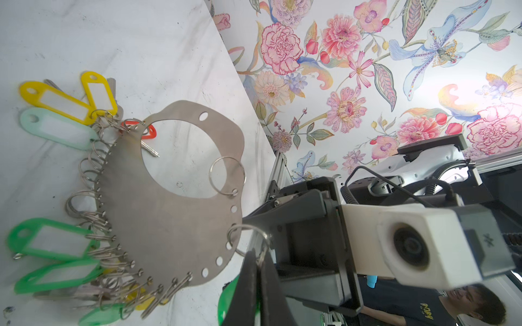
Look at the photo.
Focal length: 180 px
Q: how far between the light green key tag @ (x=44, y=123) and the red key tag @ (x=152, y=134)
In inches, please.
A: 4 in
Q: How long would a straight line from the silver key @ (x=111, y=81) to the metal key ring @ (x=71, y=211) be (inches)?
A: 6 in
